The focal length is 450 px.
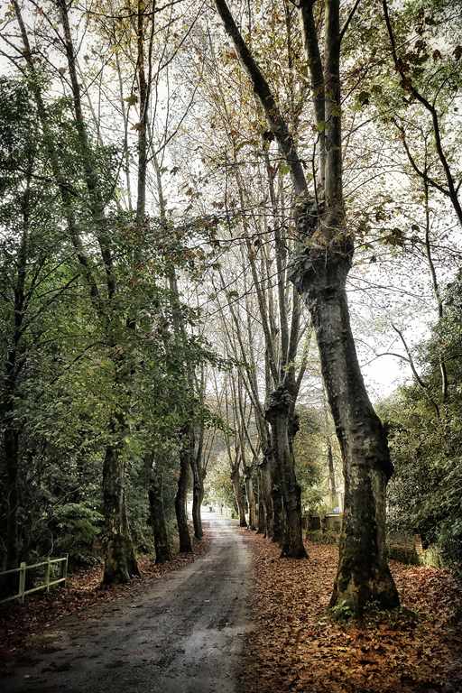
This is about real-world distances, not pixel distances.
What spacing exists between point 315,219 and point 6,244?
593 cm

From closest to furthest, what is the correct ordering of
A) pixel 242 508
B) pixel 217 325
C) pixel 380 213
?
pixel 380 213 < pixel 217 325 < pixel 242 508

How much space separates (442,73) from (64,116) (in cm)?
804

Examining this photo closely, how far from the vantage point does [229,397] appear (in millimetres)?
40062

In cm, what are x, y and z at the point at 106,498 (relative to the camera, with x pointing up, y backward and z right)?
(-408, -1198, -333)

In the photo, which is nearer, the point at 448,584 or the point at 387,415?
the point at 448,584

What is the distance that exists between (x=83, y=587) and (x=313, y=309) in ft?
33.8

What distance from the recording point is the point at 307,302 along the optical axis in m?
7.71

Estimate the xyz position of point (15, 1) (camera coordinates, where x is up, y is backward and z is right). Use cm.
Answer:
(831, -1076, -518)

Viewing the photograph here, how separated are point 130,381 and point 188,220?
13.0 ft

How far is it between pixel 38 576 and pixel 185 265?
9.82 metres

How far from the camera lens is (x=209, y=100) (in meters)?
14.0

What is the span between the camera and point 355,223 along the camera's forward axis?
6238mm

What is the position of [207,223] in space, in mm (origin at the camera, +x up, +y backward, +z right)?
(1663, -6031, -323)

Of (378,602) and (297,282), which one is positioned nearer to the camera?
(378,602)

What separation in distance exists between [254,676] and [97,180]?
951 centimetres

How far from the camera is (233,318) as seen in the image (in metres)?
21.6

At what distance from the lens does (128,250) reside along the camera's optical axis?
9.21 metres

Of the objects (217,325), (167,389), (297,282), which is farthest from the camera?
(217,325)

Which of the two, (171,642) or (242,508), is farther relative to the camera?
(242,508)

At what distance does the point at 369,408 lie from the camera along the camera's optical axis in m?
6.91

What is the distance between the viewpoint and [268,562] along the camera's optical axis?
49.4 feet

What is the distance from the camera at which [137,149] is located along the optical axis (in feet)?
36.8
